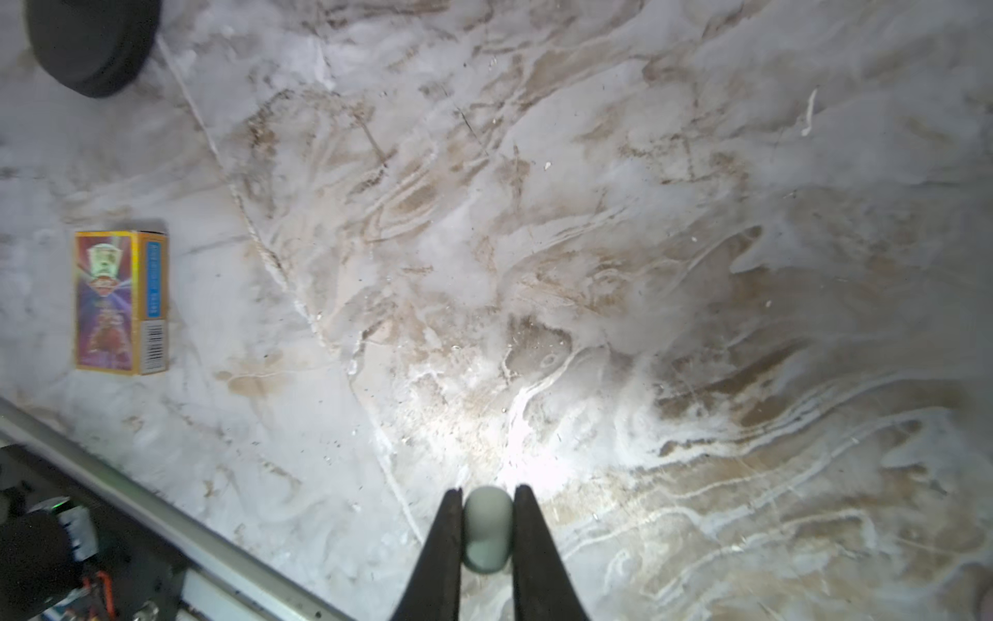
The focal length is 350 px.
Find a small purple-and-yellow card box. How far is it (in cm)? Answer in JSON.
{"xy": [120, 301], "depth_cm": 22.8}
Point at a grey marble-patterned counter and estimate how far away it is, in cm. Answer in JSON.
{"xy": [645, 216], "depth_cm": 16.4}
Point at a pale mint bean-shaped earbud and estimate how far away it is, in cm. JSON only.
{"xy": [487, 531], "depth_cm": 8.3}
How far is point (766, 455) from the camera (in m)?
0.153
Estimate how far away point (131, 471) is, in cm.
25.4
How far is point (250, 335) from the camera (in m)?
0.224
